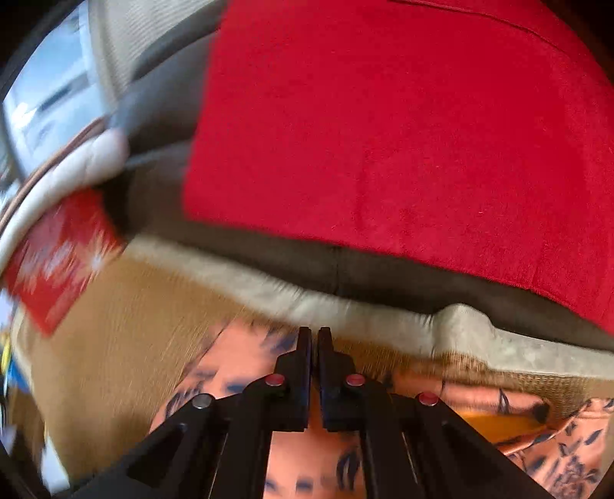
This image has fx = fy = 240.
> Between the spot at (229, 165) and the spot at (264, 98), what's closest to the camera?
Should be the spot at (264, 98).
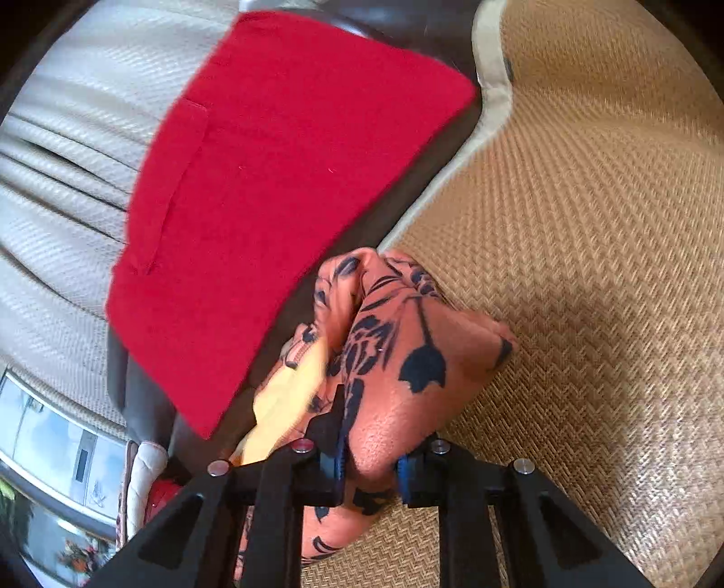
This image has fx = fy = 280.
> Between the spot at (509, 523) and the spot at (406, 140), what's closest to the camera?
Should be the spot at (509, 523).
